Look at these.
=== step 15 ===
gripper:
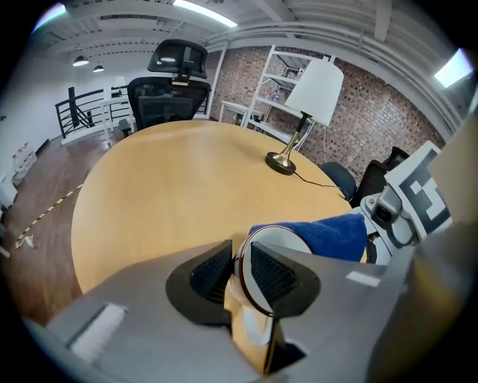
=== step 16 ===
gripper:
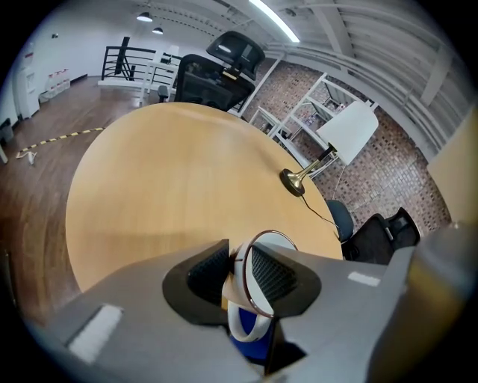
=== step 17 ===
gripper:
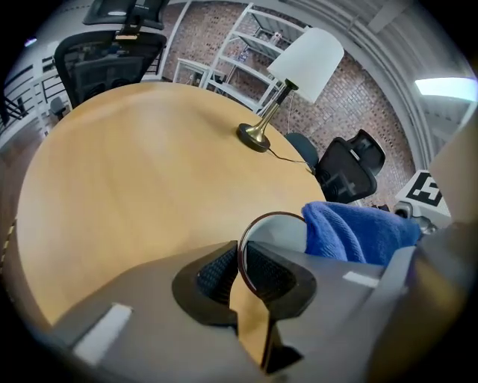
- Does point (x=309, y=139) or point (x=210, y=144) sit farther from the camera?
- Point (x=309, y=139).
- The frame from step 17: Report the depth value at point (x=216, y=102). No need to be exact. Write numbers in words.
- Forty-four centimetres.
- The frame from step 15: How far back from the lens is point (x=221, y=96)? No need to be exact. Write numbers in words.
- Two hundred seventy-nine centimetres.
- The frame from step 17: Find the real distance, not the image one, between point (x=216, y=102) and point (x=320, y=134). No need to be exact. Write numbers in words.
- Two hundred eight centimetres.
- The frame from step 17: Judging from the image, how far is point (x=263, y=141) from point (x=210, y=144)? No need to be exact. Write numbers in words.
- Nineteen centimetres.
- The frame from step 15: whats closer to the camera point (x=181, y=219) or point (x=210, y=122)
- Point (x=181, y=219).
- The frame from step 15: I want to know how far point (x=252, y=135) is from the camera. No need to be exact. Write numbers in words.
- Sixty-five centimetres.
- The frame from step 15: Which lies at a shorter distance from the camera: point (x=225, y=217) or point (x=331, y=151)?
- Point (x=225, y=217).
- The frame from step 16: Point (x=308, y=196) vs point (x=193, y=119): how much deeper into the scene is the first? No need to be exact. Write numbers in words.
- Thirteen centimetres.
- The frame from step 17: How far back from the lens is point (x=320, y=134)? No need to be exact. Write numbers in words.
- One hundred sixty-eight centimetres.
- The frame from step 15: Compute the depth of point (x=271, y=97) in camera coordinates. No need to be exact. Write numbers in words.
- One hundred fifty-three centimetres.
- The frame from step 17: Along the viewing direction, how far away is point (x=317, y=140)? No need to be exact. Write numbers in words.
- One hundred seventy-six centimetres.
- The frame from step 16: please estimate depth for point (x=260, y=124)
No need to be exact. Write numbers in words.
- Two hundred eighty-four centimetres.
